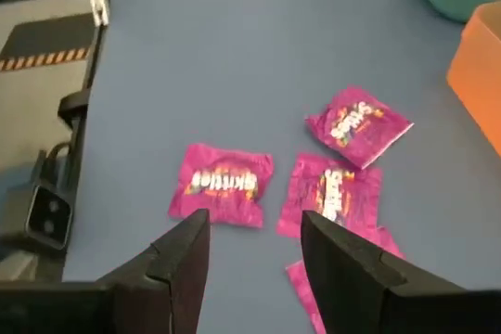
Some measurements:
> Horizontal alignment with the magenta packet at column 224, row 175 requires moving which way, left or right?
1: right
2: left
2: left
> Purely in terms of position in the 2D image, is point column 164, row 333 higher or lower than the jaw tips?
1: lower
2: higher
1: lower
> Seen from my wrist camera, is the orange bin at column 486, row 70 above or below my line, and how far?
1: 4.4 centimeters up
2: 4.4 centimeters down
1: 4.4 centimeters up
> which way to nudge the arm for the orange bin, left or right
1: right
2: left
1: right
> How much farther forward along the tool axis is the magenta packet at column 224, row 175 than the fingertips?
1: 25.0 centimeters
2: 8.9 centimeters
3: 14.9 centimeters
3: 14.9 centimeters
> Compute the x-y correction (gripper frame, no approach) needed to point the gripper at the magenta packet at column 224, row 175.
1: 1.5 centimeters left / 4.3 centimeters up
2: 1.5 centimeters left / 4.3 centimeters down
2: 1.5 centimeters left / 4.3 centimeters down
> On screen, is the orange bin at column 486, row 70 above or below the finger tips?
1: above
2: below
1: above
